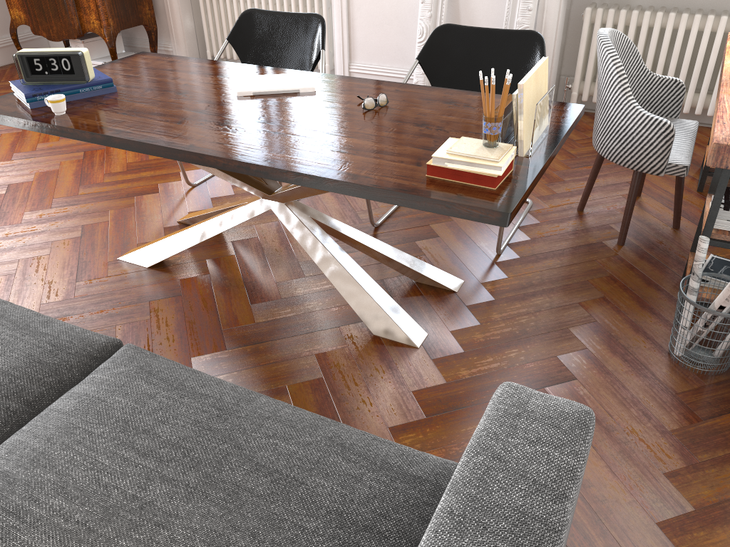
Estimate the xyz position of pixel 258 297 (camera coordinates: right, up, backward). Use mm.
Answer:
(-454, -43, -2694)

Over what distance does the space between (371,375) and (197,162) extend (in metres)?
0.94

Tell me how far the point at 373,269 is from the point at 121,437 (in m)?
1.55

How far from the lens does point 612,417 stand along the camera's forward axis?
6.79ft

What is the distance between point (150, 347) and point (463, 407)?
1.20 metres

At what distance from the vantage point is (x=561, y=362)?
2304mm

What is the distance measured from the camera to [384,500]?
1.35 m

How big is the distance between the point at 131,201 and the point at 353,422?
2.11 meters

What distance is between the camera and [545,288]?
8.87ft

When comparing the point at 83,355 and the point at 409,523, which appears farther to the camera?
the point at 83,355

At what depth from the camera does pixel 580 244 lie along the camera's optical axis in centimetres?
301

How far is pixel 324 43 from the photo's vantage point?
3.37 metres

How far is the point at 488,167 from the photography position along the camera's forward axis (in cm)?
177

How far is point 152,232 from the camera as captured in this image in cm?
320

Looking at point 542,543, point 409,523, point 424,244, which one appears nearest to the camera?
point 542,543

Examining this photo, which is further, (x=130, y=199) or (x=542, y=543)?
(x=130, y=199)

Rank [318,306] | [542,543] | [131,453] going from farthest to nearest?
[318,306] > [131,453] > [542,543]

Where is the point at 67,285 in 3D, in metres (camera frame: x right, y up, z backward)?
(-1.32, 0.01, -2.80)

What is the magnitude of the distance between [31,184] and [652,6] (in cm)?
409

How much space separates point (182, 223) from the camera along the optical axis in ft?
10.7

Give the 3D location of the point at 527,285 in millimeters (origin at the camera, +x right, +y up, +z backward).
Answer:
(704, 9, -2731)

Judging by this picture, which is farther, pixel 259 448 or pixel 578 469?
pixel 259 448

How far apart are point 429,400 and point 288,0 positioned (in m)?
4.14
